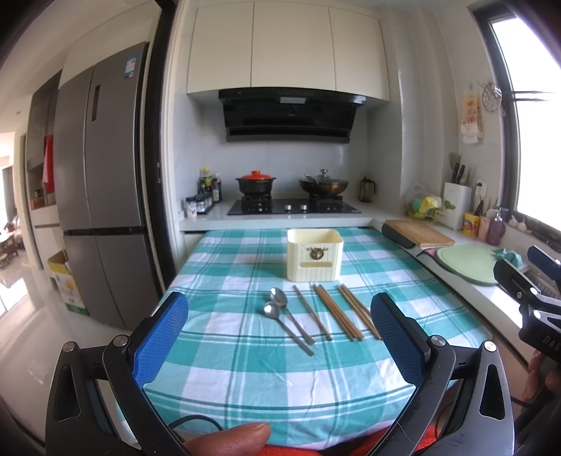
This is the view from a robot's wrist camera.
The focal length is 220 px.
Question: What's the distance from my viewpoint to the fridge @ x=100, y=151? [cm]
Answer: 82.9

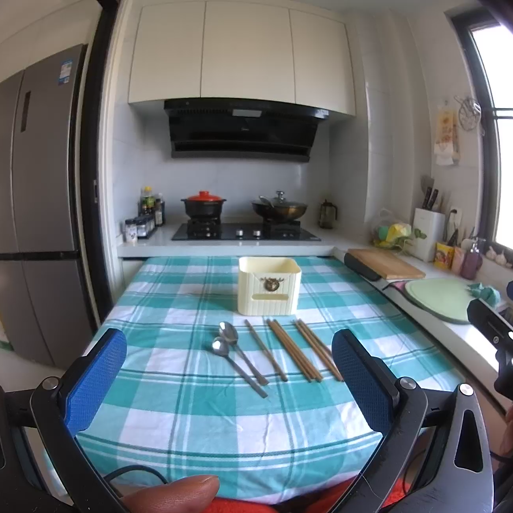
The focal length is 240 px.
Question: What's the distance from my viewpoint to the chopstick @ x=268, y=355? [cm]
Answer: 48.6

